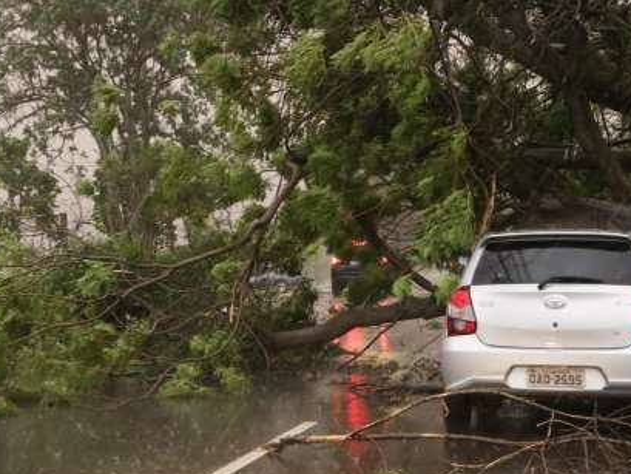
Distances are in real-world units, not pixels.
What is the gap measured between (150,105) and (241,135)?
49.7ft

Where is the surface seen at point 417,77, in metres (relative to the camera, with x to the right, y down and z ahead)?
(0.87, -1.37, 9.63)

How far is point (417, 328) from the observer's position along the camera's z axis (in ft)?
67.6

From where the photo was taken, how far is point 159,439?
31.3 feet

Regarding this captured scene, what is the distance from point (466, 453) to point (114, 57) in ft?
62.7

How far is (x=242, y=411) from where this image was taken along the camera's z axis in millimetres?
11018

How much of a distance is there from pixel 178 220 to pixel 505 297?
232 inches

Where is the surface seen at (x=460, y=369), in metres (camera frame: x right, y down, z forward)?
(1.12, 1.02, 8.65)

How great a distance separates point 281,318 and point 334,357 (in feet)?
6.42

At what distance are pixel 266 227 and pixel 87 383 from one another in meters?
2.38

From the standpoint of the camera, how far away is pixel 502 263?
897 centimetres

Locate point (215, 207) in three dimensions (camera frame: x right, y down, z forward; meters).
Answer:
(-1.11, -0.33, 12.37)

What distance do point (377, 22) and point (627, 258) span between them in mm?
2968

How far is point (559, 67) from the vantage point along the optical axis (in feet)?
37.5

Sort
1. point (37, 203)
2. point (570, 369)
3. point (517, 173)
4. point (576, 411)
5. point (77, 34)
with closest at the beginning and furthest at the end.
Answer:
point (570, 369) < point (576, 411) < point (517, 173) < point (37, 203) < point (77, 34)

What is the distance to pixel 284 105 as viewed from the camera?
11.1 meters

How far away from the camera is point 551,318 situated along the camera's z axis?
27.8 ft

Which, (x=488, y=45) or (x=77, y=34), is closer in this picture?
(x=488, y=45)

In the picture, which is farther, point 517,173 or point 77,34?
point 77,34

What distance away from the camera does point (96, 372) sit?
10.6m

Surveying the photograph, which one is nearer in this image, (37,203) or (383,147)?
(383,147)

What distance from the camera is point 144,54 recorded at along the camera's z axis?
1020 inches

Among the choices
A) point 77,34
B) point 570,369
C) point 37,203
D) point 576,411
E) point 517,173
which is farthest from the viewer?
point 77,34
